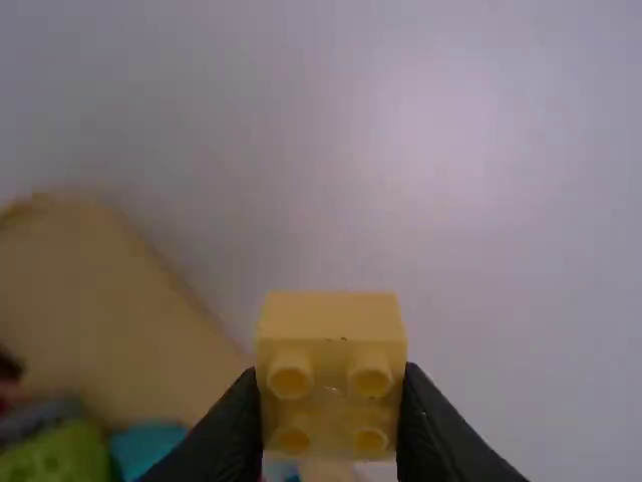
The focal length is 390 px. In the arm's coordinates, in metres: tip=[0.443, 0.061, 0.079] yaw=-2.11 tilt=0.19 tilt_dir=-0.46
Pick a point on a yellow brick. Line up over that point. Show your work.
Yellow brick: pixel (331, 325)
Going straight down, the gripper lands at: (331, 387)
Offset right in the image ≈ 0.000 m
Offset up in the image ≈ 0.020 m
Image right, in the arm's axes = (cos(yaw), sin(yaw)) = (cos(-2.11), sin(-2.11)) = (-0.513, -0.858)
Image up, in the arm's axes = (-sin(yaw), cos(yaw)) = (0.858, -0.513)
Move = offset right × image right + offset up × image up = 0.000 × (-0.513, -0.858) + 0.020 × (0.858, -0.513) = (0.017, -0.010) m
Goal = tip + move = (0.443, 0.061) + (0.017, -0.010) = (0.460, 0.051) m
Length of the move = √(0.017² + (-0.010)²) = 0.01972 m
Lined up before moving (within 0.02 m)? 0.01972 < 0.02, so yes
